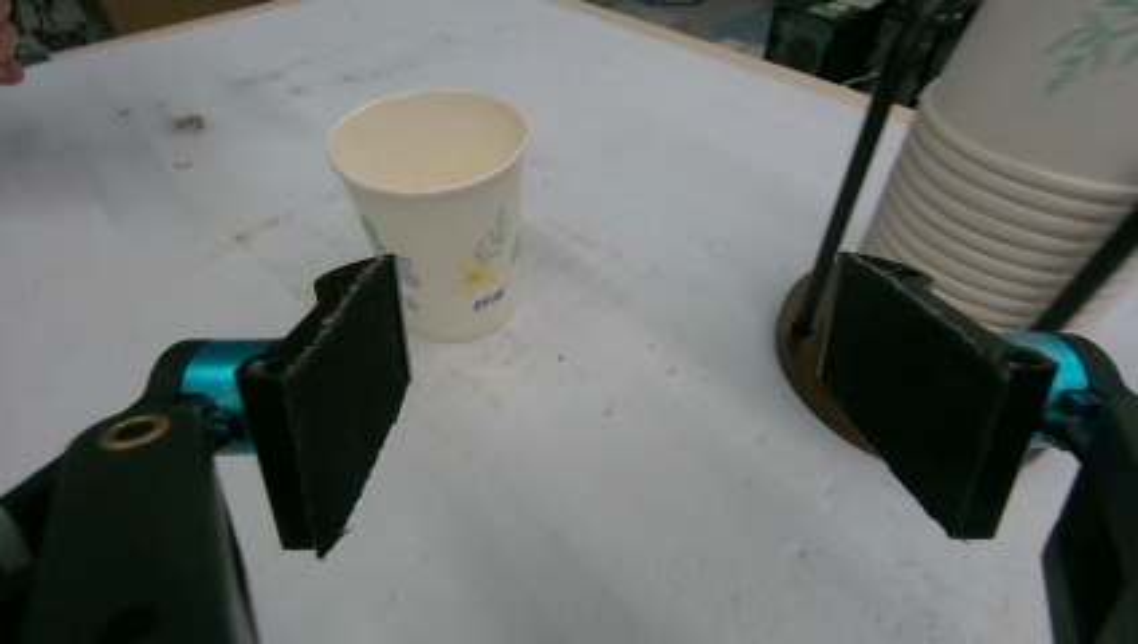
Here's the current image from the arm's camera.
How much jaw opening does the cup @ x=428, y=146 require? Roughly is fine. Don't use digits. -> two inches
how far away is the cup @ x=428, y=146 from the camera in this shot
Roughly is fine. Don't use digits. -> nine inches
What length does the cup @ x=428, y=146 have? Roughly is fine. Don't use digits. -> four inches
